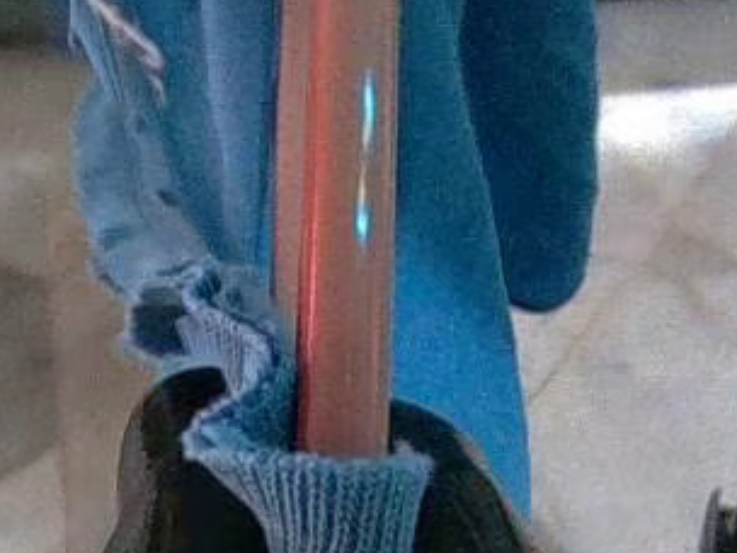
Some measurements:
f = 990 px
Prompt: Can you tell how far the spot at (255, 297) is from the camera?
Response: Approx. 81 millimeters

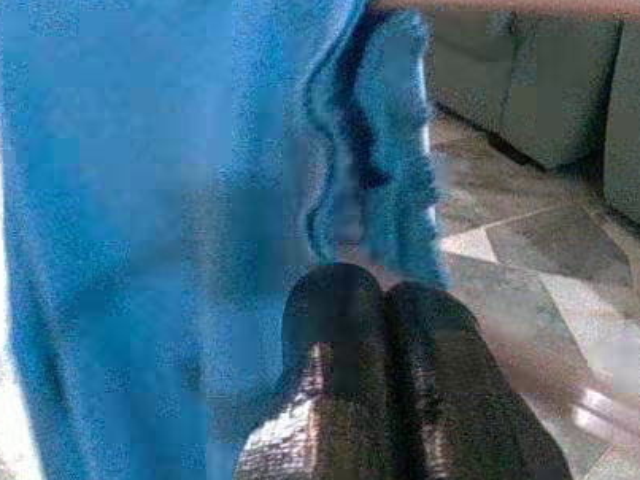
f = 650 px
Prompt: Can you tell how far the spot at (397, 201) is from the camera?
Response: Approx. 115 millimeters

